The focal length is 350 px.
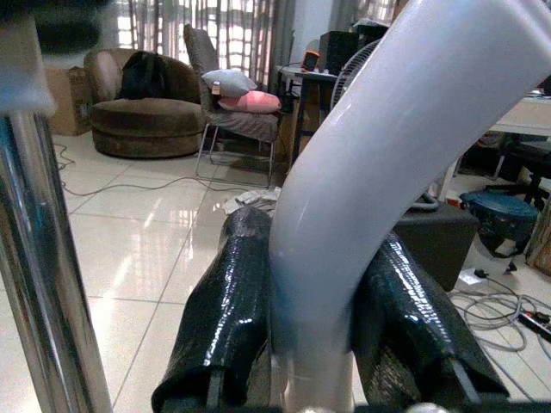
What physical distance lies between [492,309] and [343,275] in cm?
132.2

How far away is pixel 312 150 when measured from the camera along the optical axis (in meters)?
0.065

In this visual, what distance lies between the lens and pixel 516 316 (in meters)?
1.120

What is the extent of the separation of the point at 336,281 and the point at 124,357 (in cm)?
93.9

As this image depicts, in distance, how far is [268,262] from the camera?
7.2 cm

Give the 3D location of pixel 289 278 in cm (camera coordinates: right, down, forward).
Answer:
(0.3, 1.4, 6.7)

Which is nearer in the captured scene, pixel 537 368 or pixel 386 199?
pixel 386 199

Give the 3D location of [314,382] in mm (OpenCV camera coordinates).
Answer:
(9, 40, 78)

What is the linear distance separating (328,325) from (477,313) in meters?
1.265

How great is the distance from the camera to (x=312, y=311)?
6.8cm

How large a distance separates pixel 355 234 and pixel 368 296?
0.013 m

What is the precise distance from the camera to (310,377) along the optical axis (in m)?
0.077

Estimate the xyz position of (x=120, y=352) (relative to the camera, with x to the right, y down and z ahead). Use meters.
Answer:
(-0.380, 0.365, 0.857)

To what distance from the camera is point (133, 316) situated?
0.962 metres

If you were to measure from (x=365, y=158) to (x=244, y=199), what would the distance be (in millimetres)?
1531

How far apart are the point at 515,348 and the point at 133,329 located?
41.78 inches

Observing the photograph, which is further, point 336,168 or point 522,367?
point 522,367

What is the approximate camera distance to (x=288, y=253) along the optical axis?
6.6cm

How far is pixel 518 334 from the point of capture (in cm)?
104.5

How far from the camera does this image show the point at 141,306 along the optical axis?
994 mm

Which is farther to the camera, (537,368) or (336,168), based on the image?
(537,368)
